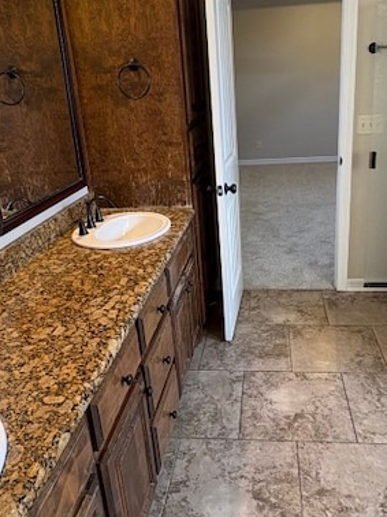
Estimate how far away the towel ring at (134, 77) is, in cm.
224.2
